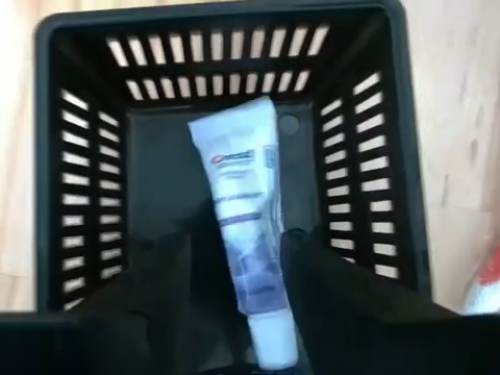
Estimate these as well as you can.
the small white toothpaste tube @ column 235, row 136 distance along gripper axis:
3.6 centimeters
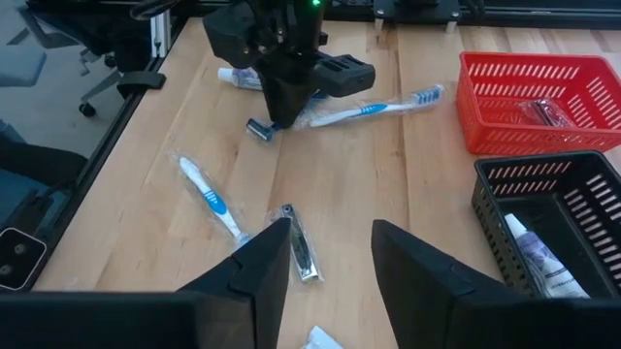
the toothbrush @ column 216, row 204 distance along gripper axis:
18.2 centimeters
